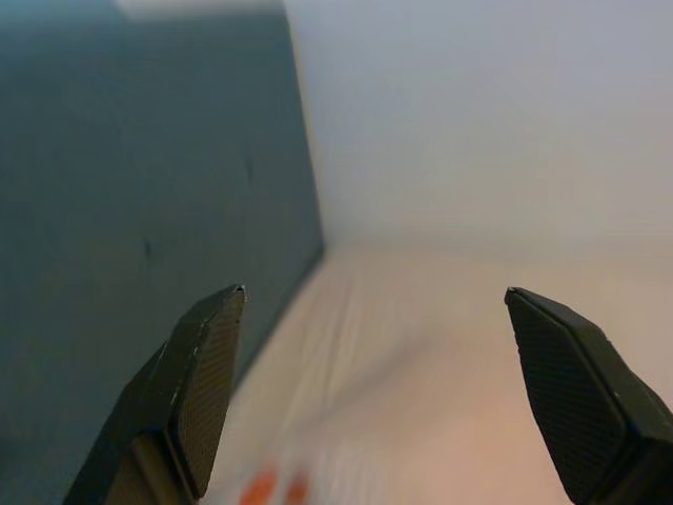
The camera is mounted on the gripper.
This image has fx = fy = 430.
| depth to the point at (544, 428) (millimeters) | 92 |
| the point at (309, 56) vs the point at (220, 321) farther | point at (309, 56) |
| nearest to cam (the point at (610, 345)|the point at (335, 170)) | point at (610, 345) |
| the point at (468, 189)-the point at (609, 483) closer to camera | point at (609, 483) |
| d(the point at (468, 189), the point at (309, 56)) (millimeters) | 369 |
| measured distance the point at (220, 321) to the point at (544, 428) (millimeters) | 74 |
